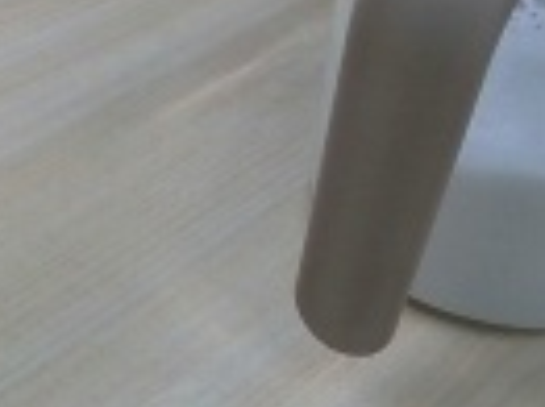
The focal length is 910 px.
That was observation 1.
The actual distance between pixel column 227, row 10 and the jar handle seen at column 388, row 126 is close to 14.7cm.
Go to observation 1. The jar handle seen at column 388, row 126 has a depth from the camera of 12.0cm.
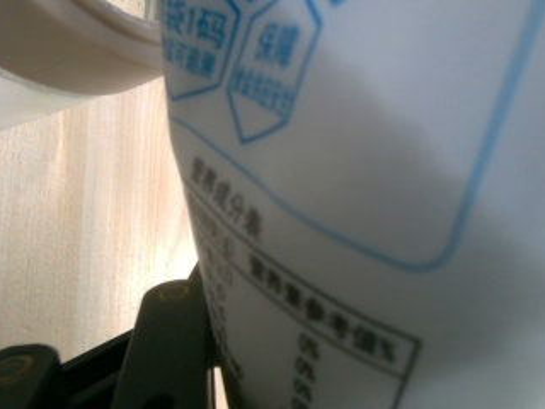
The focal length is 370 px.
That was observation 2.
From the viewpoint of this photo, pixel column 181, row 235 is 22.5cm away.
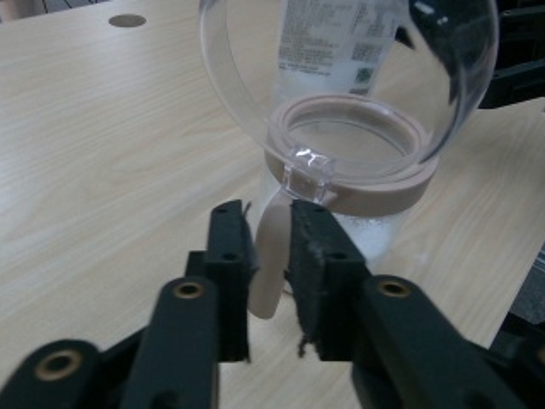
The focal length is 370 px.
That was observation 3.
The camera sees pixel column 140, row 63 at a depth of 39.8cm.
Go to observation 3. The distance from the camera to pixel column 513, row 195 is 31.6cm.
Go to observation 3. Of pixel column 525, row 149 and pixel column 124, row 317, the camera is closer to pixel column 124, row 317.
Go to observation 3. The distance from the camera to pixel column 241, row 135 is 32.6cm.
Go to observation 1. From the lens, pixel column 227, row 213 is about 20.1cm away.
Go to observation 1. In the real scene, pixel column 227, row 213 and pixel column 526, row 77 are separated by 7.7cm, point to point.
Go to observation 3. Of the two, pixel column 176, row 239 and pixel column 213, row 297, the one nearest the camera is pixel column 213, row 297.
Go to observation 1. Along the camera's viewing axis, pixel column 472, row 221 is 16.5cm out.
